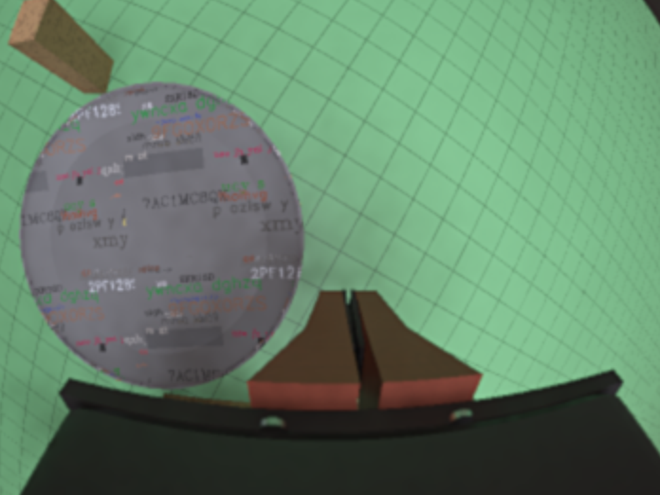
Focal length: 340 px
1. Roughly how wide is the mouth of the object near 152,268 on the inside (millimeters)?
144
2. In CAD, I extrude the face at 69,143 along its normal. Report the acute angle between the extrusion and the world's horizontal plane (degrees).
64
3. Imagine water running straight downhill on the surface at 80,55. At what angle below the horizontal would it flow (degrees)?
90
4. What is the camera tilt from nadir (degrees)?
14
